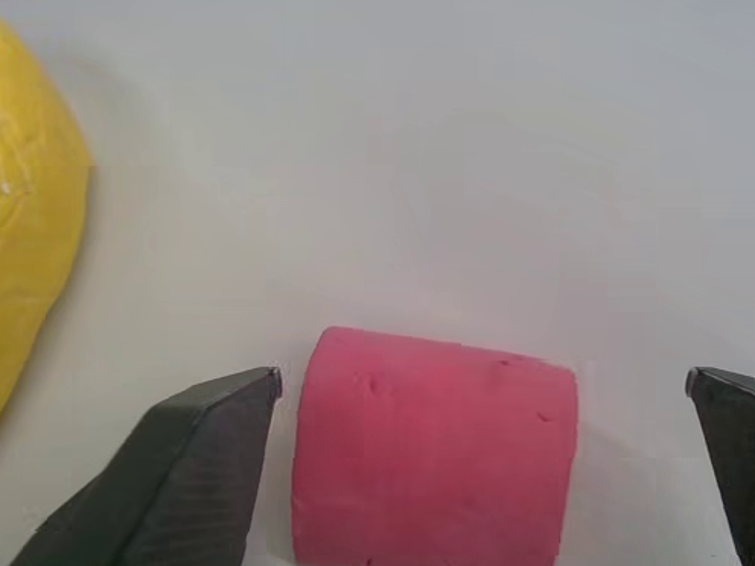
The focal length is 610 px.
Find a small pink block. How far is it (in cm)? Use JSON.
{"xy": [436, 464], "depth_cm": 9.4}
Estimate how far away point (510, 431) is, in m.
0.096
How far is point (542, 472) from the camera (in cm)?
9.5
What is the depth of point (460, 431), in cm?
9.6
